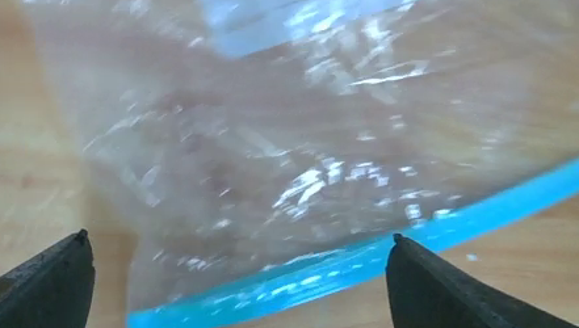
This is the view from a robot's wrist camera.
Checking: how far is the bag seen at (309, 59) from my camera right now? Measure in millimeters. 247 mm.
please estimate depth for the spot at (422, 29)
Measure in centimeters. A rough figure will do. 26 cm.
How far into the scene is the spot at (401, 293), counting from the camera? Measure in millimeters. 138 mm.
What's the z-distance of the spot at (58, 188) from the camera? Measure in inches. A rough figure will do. 9 in.
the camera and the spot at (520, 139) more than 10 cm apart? Yep.
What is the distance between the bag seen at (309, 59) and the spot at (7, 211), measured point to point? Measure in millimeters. 139 mm.
